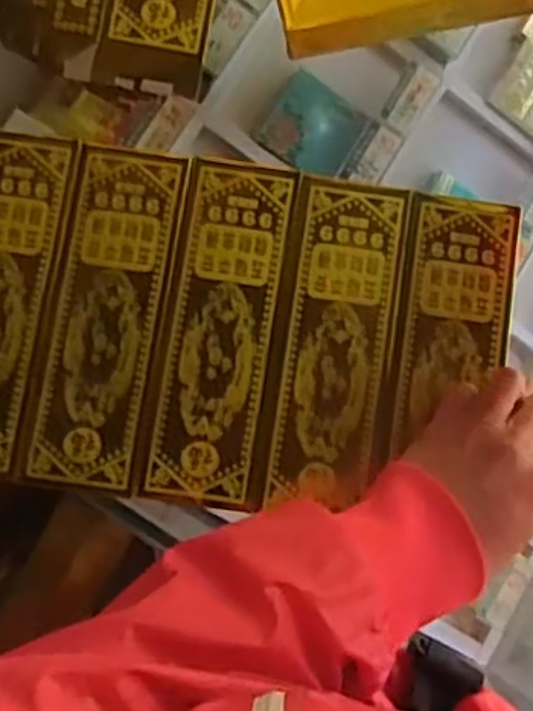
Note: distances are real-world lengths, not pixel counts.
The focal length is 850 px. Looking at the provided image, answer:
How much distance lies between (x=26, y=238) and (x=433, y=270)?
0.774 ft

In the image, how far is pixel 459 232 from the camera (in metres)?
0.481

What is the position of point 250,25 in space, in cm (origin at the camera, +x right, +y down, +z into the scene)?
(-1.2, -23.9, 59.3)

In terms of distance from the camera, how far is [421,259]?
1.586 feet

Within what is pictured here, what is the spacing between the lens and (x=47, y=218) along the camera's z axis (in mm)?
501

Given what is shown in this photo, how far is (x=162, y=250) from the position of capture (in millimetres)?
494

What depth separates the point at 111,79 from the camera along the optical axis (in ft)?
1.685

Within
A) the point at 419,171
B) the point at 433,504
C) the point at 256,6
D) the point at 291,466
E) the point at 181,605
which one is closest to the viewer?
the point at 181,605

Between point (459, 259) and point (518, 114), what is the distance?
23.5 cm

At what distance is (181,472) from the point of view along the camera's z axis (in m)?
0.487

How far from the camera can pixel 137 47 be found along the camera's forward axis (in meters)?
0.510

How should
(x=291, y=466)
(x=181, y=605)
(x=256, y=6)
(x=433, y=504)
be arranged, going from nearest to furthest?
(x=181, y=605) < (x=433, y=504) < (x=291, y=466) < (x=256, y=6)

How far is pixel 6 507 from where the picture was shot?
96.9 centimetres

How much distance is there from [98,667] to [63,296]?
227 mm

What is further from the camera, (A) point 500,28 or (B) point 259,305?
(A) point 500,28

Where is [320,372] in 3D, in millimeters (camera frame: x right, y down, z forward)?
(31, 8, 485)

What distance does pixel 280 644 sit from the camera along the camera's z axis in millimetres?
350

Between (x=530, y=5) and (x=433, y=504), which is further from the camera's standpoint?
(x=530, y=5)

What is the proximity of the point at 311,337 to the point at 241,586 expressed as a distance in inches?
6.57

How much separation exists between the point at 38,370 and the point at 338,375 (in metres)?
0.169

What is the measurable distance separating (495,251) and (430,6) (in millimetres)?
162

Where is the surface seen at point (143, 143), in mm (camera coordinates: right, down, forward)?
(-85, -149, 591)

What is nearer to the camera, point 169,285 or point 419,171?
point 169,285
